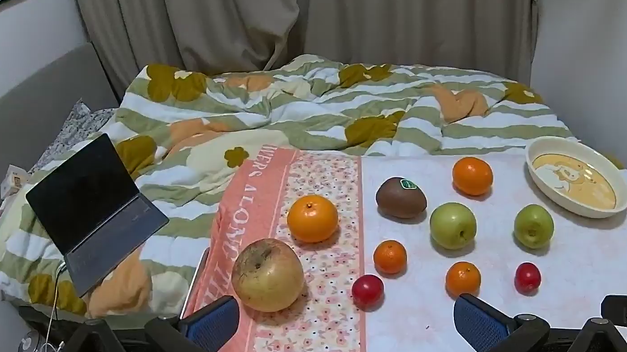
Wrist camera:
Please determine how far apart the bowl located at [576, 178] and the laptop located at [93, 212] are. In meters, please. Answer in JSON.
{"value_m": 1.095}
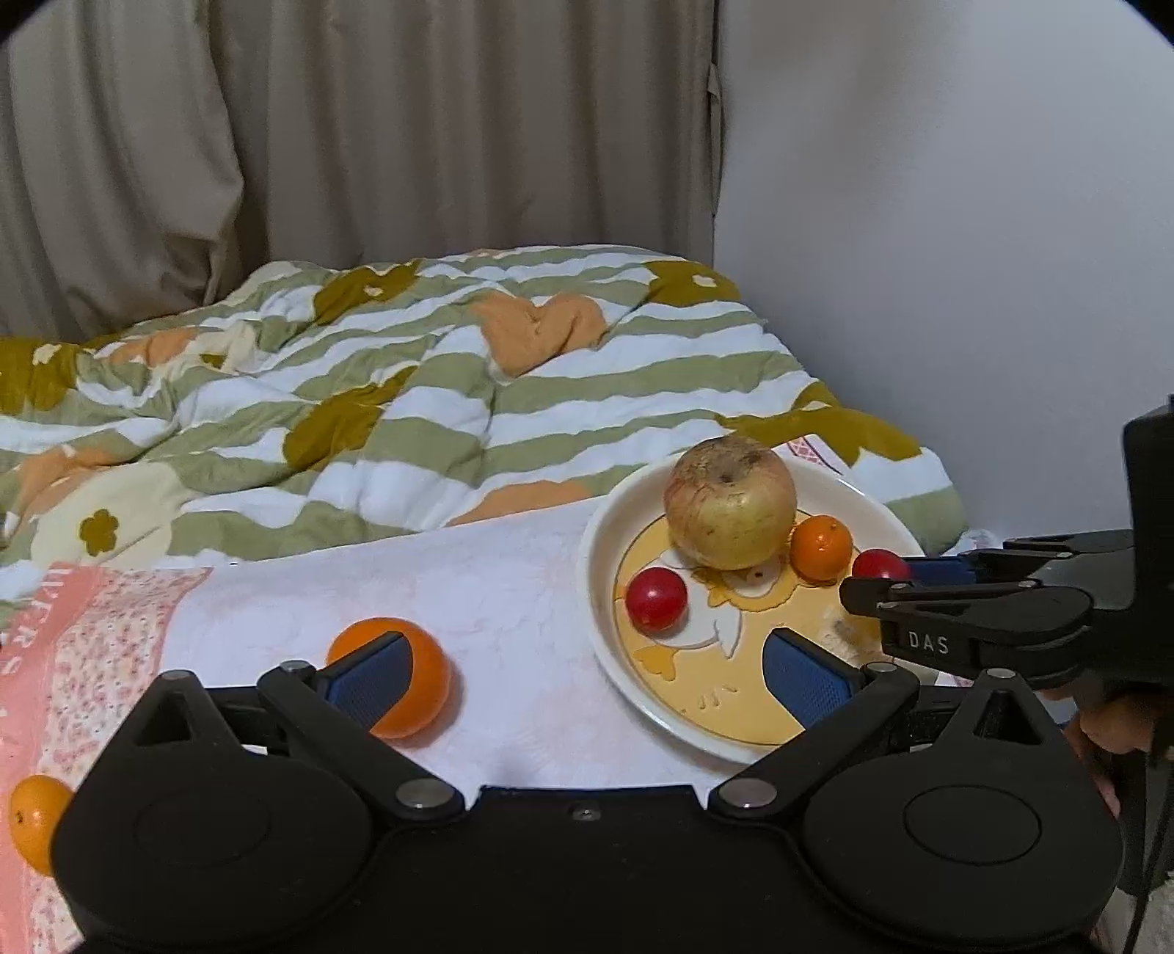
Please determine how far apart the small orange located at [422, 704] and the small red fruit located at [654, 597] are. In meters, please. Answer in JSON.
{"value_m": 0.119}
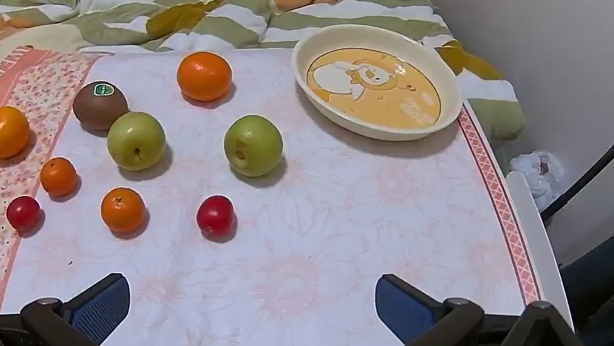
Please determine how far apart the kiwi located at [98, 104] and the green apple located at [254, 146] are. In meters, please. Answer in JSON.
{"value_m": 0.169}
